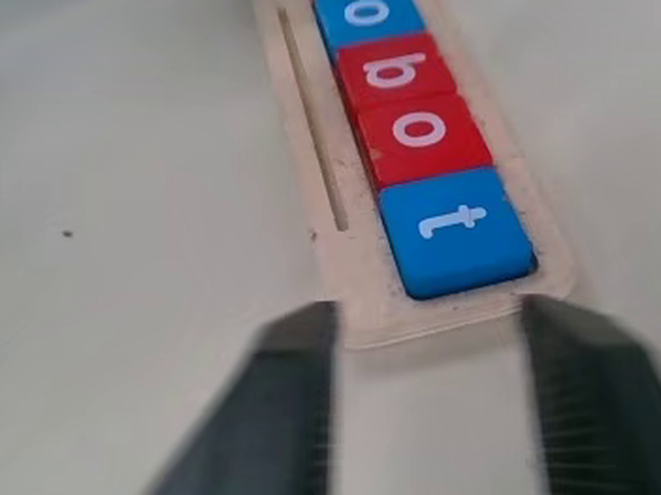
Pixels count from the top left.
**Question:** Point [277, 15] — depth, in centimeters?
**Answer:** 24.9 cm

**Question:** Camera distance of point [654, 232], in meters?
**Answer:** 0.174 m

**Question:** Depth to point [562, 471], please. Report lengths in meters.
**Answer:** 0.079 m

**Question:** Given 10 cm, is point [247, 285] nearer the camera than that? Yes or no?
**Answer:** No

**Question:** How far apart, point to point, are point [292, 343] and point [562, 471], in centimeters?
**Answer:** 3.3 cm

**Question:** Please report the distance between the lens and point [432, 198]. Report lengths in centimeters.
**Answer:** 17.5 cm

